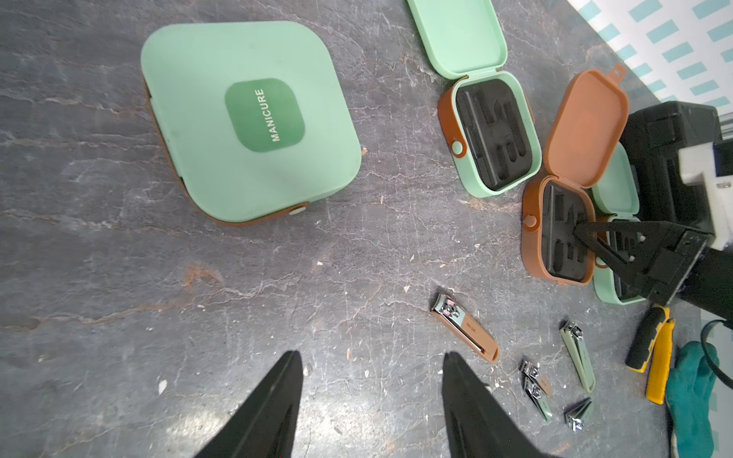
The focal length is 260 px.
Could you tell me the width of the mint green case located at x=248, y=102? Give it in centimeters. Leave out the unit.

10.7

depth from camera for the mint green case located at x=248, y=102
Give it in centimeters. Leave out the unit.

15.0

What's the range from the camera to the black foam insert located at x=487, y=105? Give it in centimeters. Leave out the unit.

25.9

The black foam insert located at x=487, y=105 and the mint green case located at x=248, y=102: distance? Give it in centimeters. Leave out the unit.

22.3

